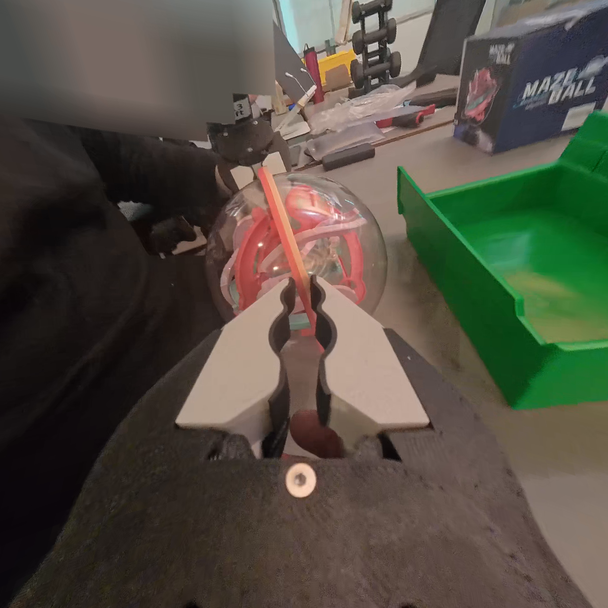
Q: What's the camera's distance to the surface at (490, 20), in millimetres?
A: 3559mm
Q: In this image, which is closer: the surface at (412, 14) or the surface at (520, 331)?
A: The surface at (520, 331)
Q: Estimate depth: the surface at (396, 47). Give it in millimetres.
A: 3944mm
Q: closest to cam between the surface at (526, 232) and the surface at (399, 479)?
A: The surface at (399, 479)
Q: Distance between the surface at (412, 14) and the surface at (520, 331) please
Give it in millimetres.
A: 5796mm
Q: distance from camera to the surface at (92, 342), in millimetres?
A: 227mm
